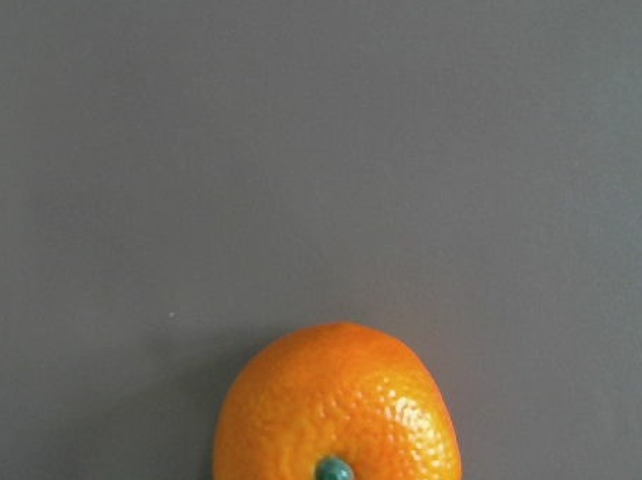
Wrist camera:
[request] depth of the surface at (70, 392)
(A) 23.5 centimeters
(B) 35.3 centimeters
(C) 10.3 centimeters
(D) 15.6 centimeters
[reply] (A) 23.5 centimeters
[request] Estimate, in the real 3D scene, the distance from the surface at (248, 166) to the surface at (532, 169).
(A) 1.4 centimeters
(B) 9.7 centimeters
(C) 5.1 centimeters
(D) 2.6 centimeters
[reply] (B) 9.7 centimeters
[request] Estimate how far from the lens the surface at (540, 3) is.
(A) 37.1 centimeters
(B) 13.2 centimeters
(C) 62.2 centimeters
(D) 22.1 centimeters
[reply] (D) 22.1 centimeters
[request] depth of the surface at (248, 166)
(A) 22.9 centimeters
(B) 34.9 centimeters
(C) 53.2 centimeters
[reply] (A) 22.9 centimeters
[request] What's the distance to the surface at (549, 187) from the camera position?
(A) 12.7 centimeters
(B) 22.3 centimeters
(C) 39.0 centimeters
(D) 7.3 centimeters
[reply] (B) 22.3 centimeters
[request] what depth is the surface at (532, 169) at
(A) 32.8 centimeters
(B) 22.3 centimeters
(C) 15.2 centimeters
[reply] (B) 22.3 centimeters
